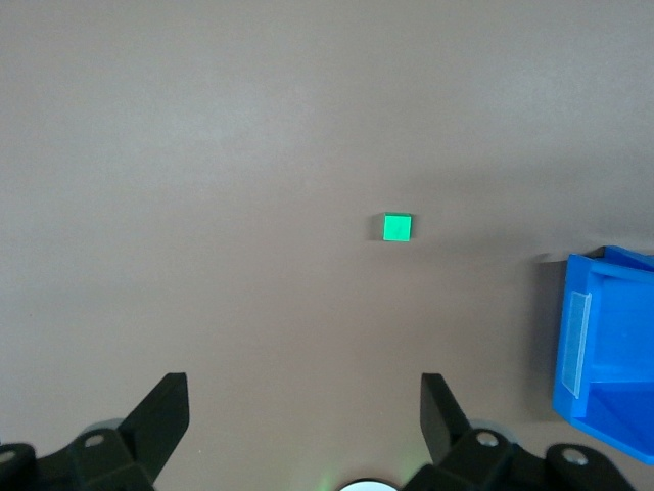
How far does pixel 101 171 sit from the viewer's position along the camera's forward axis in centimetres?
59.1

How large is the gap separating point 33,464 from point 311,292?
51.5 cm

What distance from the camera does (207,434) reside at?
68.9 cm

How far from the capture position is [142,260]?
620 mm

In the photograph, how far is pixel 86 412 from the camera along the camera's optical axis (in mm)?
697

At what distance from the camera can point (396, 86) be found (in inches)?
21.13

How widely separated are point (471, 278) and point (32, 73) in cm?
70.6

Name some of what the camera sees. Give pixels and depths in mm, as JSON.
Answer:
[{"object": "green cube", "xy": [398, 226], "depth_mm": 557}, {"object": "bin", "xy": [602, 348], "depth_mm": 601}]

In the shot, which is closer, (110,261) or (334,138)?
(334,138)

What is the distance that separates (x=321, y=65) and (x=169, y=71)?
0.704 ft

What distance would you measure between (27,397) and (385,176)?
2.394 ft

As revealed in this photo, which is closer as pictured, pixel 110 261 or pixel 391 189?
pixel 391 189

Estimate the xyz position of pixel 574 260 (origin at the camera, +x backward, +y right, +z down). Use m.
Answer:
(-0.535, 0.333, 0.014)

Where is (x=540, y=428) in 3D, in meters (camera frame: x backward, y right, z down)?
(-0.642, 0.344, 0.291)

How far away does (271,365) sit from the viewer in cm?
64.8

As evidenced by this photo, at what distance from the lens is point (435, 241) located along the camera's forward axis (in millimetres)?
582

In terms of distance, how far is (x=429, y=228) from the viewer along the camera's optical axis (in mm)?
579

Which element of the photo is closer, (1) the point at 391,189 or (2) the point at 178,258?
(1) the point at 391,189
